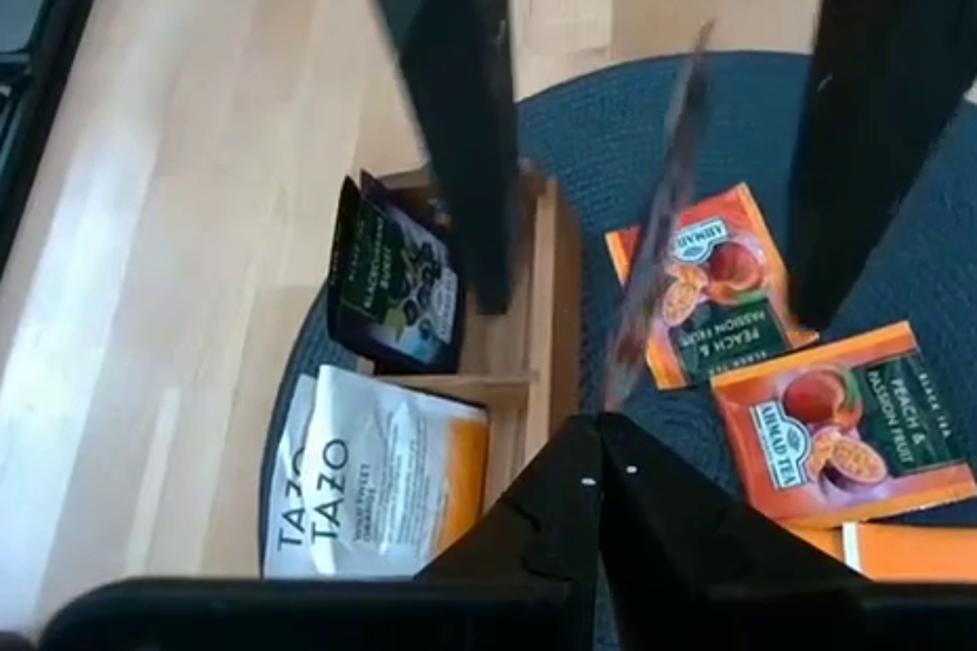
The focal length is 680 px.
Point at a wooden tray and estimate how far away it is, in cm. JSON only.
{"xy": [517, 376], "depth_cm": 24.6}
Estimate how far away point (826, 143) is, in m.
0.090
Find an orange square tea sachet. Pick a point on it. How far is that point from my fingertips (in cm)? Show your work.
Where the fingertips would meet: pixel (598, 448), depth ≈ 11.0 cm
Orange square tea sachet: pixel (849, 456), depth ≈ 24.4 cm
Forward = object depth - fingertip depth = 24.4 - 11.0 = 13.4 cm
Right of the fingertips ≈ 10.3 cm
Down from the fingertips ≈ 2.7 cm
Straight-line distance = √(forward² + right² + down²) = √(13.4² + 10.3² + 2.7²) = 17.1 cm
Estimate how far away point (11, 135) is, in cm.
43.3
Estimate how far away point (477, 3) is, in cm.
7.7
